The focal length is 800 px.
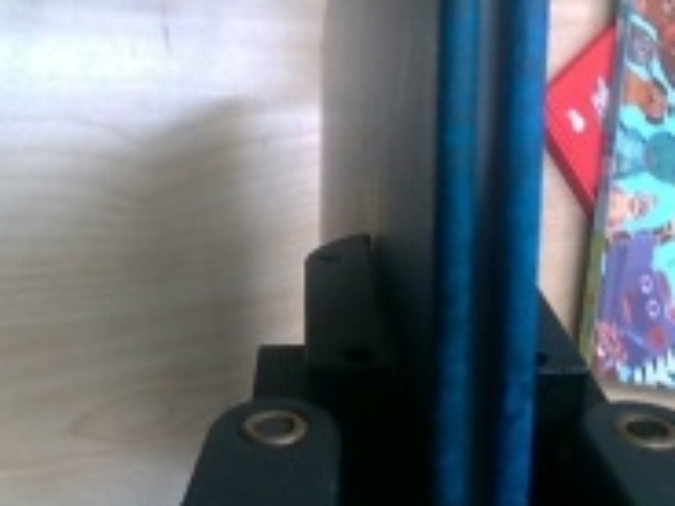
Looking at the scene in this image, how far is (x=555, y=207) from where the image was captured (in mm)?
466

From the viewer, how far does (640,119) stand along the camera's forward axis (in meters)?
0.473

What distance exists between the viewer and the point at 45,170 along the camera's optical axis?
0.337 m

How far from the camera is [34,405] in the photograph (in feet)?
1.085

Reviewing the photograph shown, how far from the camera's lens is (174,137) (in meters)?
0.363

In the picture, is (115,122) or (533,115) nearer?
(533,115)

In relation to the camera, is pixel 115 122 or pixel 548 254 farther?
pixel 548 254

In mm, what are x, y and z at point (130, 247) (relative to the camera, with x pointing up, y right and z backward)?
(2, -92, -352)

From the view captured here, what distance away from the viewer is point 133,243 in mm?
352

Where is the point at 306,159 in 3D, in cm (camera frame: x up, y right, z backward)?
(4.5, -1.5, -39.3)

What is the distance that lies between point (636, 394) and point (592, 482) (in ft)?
1.443

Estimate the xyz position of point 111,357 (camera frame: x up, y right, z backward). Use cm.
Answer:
(-4.6, -9.9, -34.6)

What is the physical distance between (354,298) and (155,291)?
265 millimetres

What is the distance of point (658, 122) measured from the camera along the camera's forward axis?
1.578ft

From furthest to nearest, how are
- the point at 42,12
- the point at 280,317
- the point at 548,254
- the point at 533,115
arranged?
1. the point at 548,254
2. the point at 280,317
3. the point at 42,12
4. the point at 533,115

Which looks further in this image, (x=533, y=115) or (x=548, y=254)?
(x=548, y=254)

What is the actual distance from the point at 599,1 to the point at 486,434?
1.553 feet

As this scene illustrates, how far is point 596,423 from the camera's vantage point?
0.077 meters

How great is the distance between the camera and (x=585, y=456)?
7.4 cm

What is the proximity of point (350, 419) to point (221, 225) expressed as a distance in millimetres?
292

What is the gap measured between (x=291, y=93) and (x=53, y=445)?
19.6cm

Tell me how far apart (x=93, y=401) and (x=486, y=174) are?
30.4cm

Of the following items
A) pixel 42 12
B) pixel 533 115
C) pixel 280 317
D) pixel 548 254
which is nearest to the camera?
pixel 533 115
